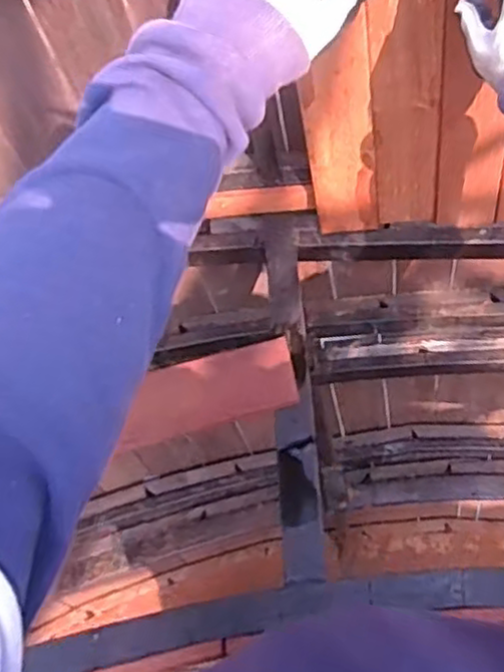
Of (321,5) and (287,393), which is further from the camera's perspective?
(287,393)

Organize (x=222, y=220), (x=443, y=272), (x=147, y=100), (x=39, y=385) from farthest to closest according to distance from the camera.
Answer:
(x=443, y=272) → (x=222, y=220) → (x=147, y=100) → (x=39, y=385)

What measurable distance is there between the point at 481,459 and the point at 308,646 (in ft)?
2.757

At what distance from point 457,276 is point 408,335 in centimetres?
10.5

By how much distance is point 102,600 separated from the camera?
1.413 metres

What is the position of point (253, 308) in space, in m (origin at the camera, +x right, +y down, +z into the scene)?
(0.006, -0.041, 0.914)

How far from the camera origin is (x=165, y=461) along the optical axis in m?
1.186

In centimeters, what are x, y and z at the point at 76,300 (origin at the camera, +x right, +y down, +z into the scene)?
(-7.7, -1.9, 33.9)

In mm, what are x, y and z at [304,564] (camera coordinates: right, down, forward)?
(49, 185, 613)

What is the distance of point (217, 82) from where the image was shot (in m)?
0.368

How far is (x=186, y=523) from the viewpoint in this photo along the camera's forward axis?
1205 mm

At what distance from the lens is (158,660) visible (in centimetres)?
59.9

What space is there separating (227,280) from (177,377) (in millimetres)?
241

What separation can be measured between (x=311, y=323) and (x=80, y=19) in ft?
1.495

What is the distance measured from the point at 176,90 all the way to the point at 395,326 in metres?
0.597

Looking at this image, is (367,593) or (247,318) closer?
(367,593)

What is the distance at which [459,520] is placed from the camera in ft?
4.398

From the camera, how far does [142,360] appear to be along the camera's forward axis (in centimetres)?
37.8

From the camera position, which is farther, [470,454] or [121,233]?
[470,454]

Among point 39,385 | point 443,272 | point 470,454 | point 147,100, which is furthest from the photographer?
point 470,454

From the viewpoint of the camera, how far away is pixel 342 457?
1154 millimetres

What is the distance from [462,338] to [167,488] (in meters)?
0.552

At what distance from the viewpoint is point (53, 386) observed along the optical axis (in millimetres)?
332
